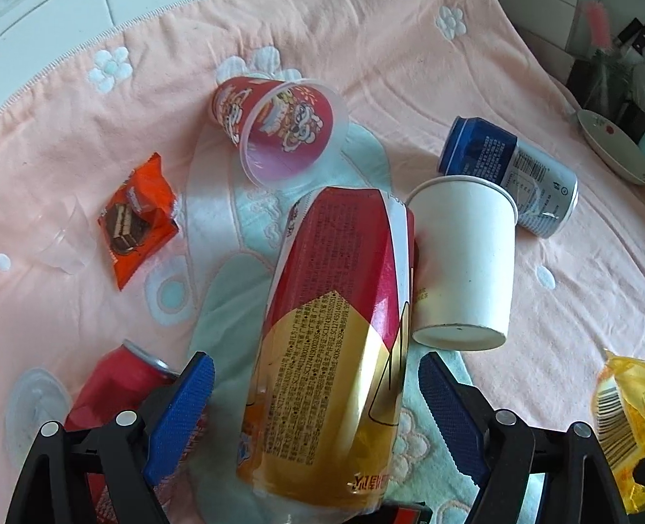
Compute the depth of the white paper cup @ (467,262) in camera coordinates. No need to be exact.

5 inches

What depth would a depth sensor at the camera report for the orange snack wrapper @ (134,219)? No need to be exact.

7 inches

Please compare the blue can @ (510,176) and the red printed cup @ (287,127) and say which is nearer to the camera.

the blue can

depth of the pink towel @ (412,35)
No need to be exact.

10 inches

What's the straight distance from the spot at (187,249) over to the pink towel @ (412,35)? No need to be exact.

13 inches

How far are the blue can @ (510,176) and the white paper cup @ (467,262) from each other? No need to be exact.

4 inches

Give me the depth of the red can @ (120,399). No need to be exact.

4 inches

